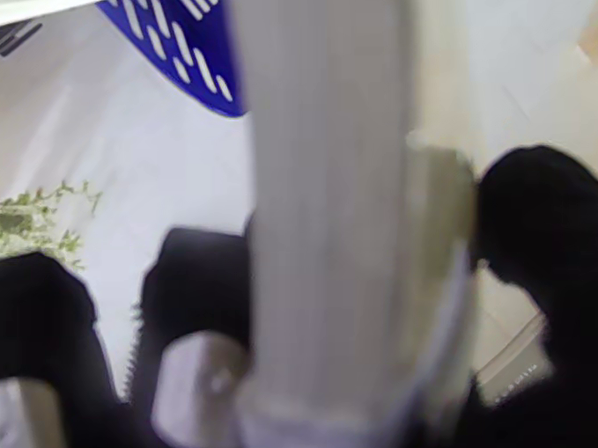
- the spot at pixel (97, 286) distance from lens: 45 centimetres
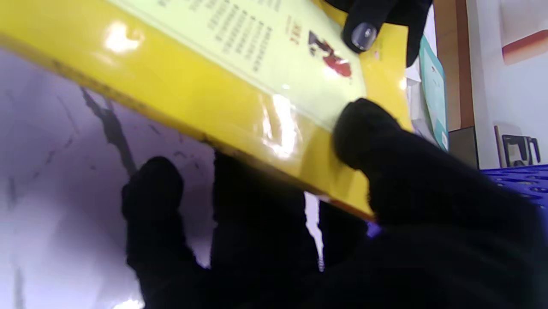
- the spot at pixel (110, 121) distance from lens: 11 centimetres
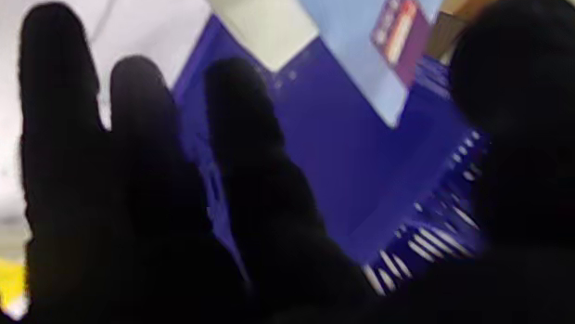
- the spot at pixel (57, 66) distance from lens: 9 centimetres
